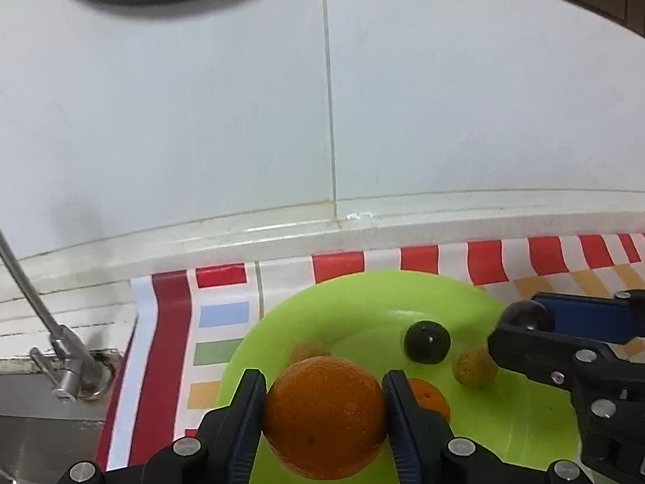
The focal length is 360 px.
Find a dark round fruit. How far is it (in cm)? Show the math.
Pixel: (426, 342)
Edge pixels: (422, 363), (431, 321)
Size in the image = sqrt((431 - 422)^2 + (363 - 321)^2) = 43 px
Actual size ≈ 2.7 cm
Distance from the camera = focal length * actual size / size in the image = 360 * 2.7 / 43 = 22.6 cm
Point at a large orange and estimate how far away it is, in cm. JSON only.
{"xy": [325, 416], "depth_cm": 9.5}
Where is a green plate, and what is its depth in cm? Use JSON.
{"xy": [534, 453], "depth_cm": 16.6}
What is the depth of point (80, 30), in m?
0.16
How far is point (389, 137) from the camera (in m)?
0.25
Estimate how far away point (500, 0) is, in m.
0.18
